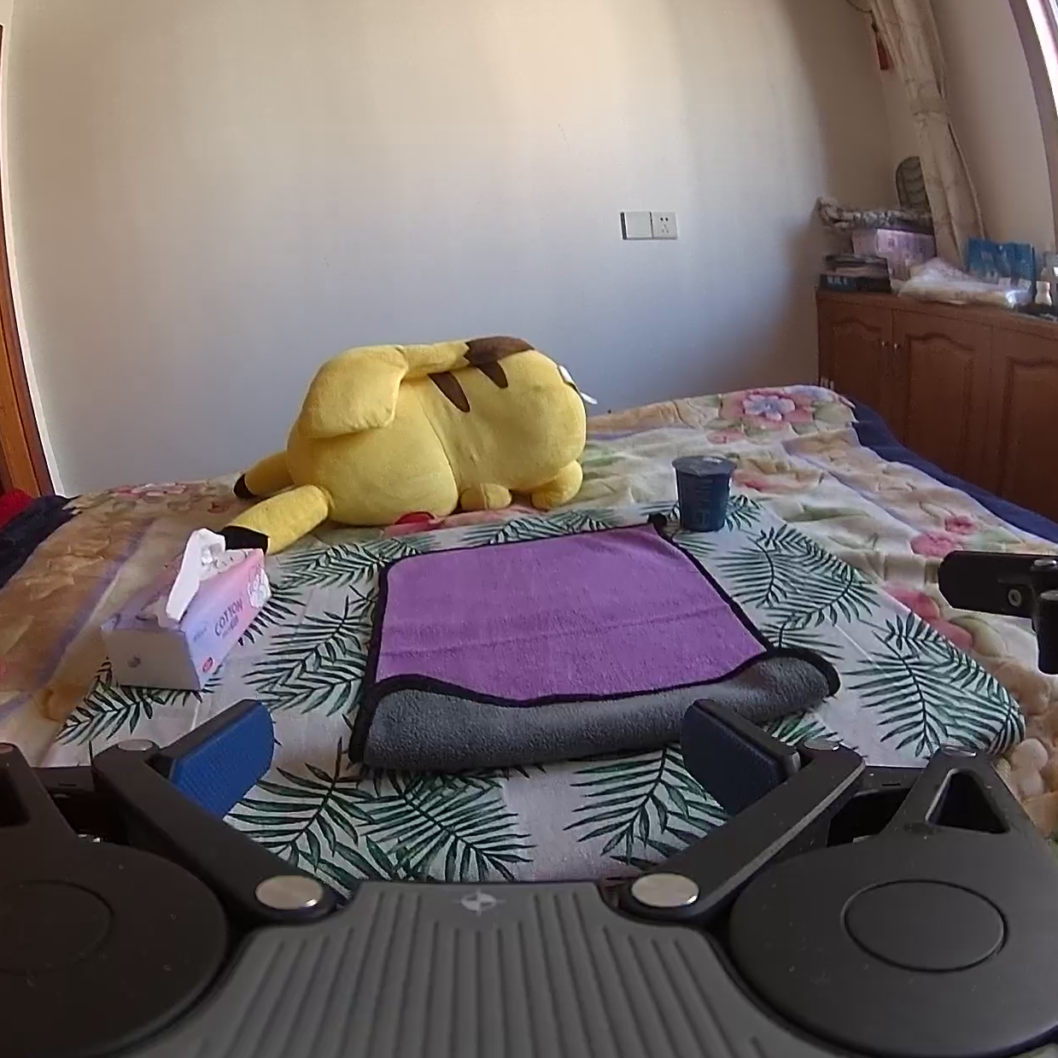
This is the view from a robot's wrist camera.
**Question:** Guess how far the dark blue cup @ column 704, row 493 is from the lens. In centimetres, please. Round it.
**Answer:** 60 cm.

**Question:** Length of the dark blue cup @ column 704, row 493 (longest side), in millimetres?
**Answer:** 76 mm.

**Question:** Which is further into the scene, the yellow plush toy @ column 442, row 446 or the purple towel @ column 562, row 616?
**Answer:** The yellow plush toy.

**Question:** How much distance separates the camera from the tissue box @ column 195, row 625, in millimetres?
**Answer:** 427 mm.

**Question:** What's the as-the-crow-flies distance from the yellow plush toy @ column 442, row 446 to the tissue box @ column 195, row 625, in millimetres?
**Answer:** 409 mm.

